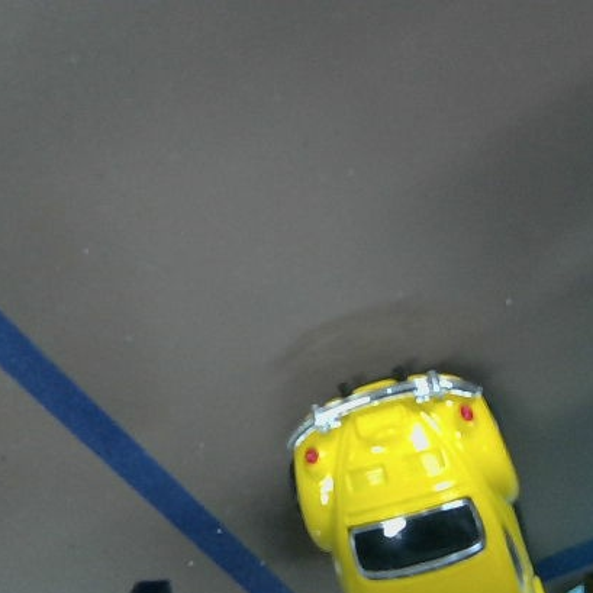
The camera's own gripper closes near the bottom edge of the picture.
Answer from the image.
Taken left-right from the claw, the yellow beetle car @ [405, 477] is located 0.4cm to the right.
